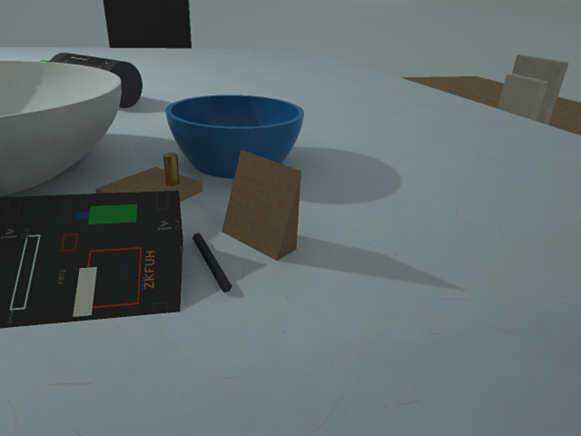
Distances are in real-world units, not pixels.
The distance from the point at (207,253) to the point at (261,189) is 54 millimetres.
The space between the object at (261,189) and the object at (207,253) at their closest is 17 millimetres.
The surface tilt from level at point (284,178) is 71 deg.
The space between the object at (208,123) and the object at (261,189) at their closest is 63 millimetres.
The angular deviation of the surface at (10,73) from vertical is 13 deg.
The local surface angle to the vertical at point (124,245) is 63 deg.
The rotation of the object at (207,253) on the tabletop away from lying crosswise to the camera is 63 deg.
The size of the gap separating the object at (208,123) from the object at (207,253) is 96 millimetres.
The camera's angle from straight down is 62 deg.
